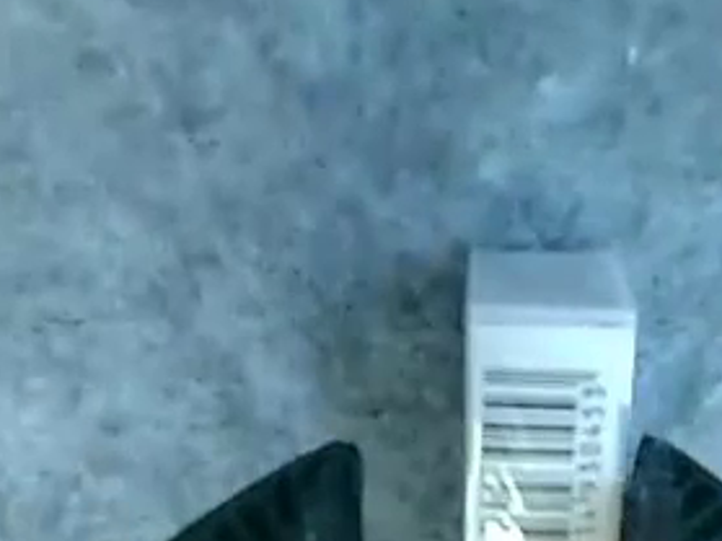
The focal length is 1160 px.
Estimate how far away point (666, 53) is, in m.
0.119
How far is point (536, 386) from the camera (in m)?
0.118
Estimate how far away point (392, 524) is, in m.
0.139
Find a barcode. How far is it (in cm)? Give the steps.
Pixel: (542, 449)
Edges: (480, 489), (591, 492)
Size in pixels = sqrt((591 - 480)^2 + (492 - 489)^2) = 111 px
Real size ≈ 1.2 cm
Distance = focal length * real size / size in pixels = 1160 * 1.2 / 111 = 12.5 cm
